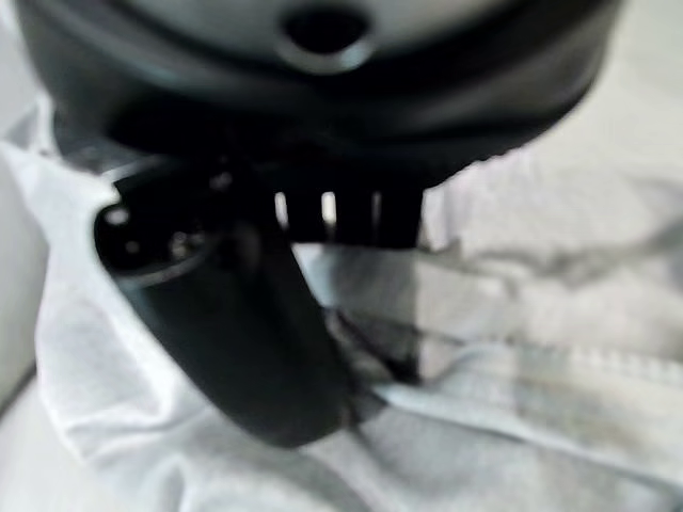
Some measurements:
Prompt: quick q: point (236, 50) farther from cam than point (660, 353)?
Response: No.

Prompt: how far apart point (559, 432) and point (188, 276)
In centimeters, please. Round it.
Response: Close to 10 cm.

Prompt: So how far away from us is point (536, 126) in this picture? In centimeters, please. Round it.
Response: About 6 cm.

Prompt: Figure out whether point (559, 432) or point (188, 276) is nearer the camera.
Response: Point (188, 276) is the nearer one.

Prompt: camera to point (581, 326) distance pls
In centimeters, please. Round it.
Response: Depth: 11 cm.

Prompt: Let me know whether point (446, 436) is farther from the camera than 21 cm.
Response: No.

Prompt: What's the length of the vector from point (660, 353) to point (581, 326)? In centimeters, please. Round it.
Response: Straight line: 3 cm.

